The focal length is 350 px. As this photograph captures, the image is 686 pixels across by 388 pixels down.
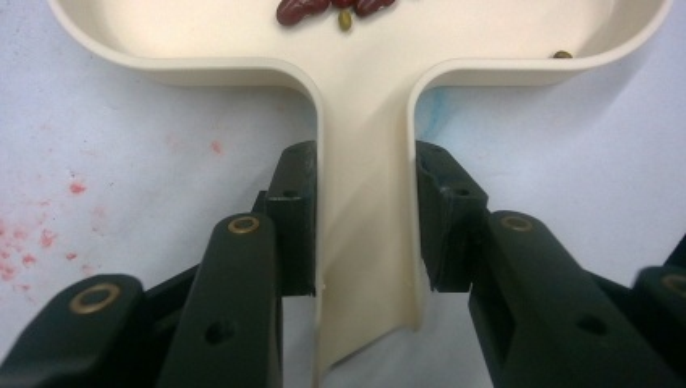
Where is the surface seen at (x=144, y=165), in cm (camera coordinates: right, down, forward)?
(-6.3, -0.9, 11.1)

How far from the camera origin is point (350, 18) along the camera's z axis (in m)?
0.103

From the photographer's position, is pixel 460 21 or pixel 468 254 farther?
pixel 460 21

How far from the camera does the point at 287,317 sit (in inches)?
3.86

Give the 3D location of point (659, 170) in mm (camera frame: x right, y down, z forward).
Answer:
(100, -8, 111)

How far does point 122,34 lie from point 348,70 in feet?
0.225

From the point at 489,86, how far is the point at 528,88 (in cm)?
1.4

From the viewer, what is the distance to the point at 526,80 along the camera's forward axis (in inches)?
3.83

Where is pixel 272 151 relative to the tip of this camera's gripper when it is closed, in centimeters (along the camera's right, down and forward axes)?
(-2.7, -0.9, 0.4)

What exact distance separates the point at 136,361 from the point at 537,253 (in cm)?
6.6

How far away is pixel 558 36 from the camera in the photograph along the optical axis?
10.5 cm

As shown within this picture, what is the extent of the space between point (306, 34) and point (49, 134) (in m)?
0.089

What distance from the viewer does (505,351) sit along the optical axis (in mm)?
61

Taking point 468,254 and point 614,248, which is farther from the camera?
point 614,248

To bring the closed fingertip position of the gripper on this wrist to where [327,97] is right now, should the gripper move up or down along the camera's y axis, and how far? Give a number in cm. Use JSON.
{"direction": "up", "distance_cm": 2.4}

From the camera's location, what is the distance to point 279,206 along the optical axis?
0.229 ft

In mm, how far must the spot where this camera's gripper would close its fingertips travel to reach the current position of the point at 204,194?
49

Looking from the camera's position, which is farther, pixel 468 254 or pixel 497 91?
pixel 497 91

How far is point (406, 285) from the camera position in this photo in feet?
0.314

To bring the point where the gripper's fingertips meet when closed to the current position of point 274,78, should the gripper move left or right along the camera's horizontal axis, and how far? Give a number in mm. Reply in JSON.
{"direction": "left", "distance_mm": 23}

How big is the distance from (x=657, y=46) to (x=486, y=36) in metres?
0.060

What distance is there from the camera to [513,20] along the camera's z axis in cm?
10.6

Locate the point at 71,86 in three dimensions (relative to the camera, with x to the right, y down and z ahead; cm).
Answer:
(-8.8, -3.5, 11.3)

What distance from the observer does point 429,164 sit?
8.5 cm
